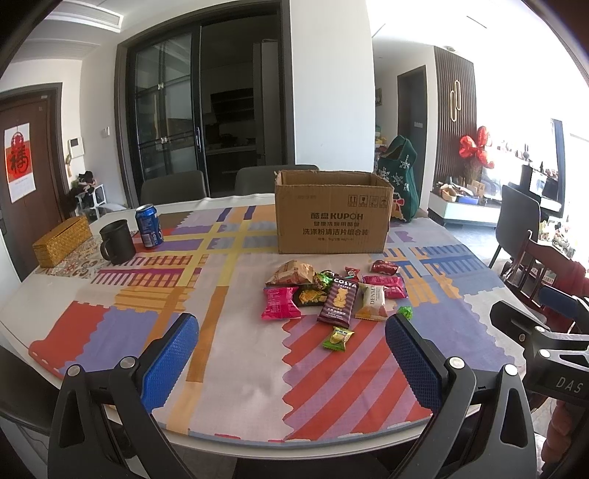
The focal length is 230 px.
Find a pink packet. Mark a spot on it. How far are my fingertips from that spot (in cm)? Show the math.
Where the fingertips would meet: at (291, 309), depth ≈ 13.1 cm
Pink packet: at (279, 303), depth ≈ 31.6 cm
Ahead = object depth - fingertip depth = 31.6 - 13.1 = 18.5 cm
Right of the fingertips ≈ -1.7 cm
Down from the fingertips ≈ 4.0 cm
Total distance = √(ahead² + right² + down²) = √(18.5² + (-1.7)² + 4.0²) = 19.0 cm
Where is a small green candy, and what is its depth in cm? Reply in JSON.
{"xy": [338, 338], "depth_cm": 26.7}
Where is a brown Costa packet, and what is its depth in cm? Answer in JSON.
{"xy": [339, 302], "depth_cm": 32.3}
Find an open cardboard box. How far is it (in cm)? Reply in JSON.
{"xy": [331, 216], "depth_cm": 42.9}
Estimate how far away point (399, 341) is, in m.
0.088
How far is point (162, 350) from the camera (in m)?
0.071
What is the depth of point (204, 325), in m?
0.308
